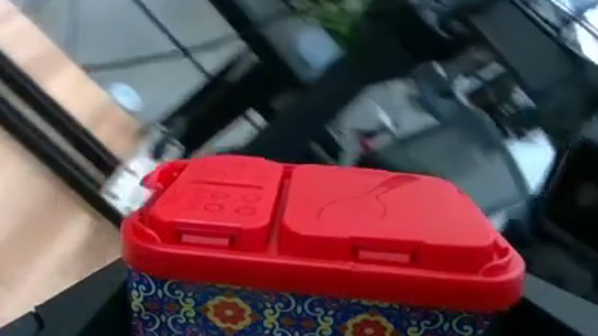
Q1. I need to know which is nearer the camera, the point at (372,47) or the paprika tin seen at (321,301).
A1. the paprika tin seen at (321,301)

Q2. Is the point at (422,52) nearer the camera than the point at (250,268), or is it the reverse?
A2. the point at (250,268)

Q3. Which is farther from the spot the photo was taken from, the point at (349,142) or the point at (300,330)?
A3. the point at (349,142)

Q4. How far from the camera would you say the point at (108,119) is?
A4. approximately 66.4 centimetres

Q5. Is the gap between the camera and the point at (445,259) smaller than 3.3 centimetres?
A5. no

